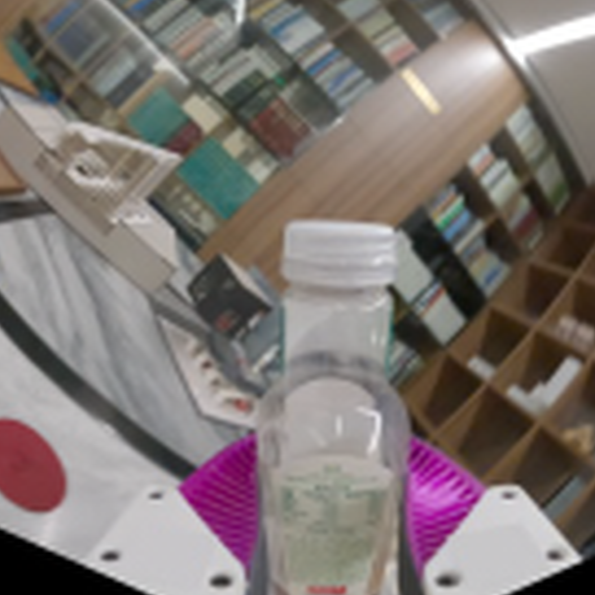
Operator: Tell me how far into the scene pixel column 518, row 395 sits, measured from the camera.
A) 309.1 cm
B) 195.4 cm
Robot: B
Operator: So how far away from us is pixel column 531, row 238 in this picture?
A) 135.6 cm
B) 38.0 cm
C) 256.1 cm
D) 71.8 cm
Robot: C
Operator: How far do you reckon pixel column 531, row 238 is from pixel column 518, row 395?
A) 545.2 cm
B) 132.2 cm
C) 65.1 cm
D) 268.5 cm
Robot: B
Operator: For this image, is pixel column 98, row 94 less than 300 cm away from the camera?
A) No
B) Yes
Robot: B
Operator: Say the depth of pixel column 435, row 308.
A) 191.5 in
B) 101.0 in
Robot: B
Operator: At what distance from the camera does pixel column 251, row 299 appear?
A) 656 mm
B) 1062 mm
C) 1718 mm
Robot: A
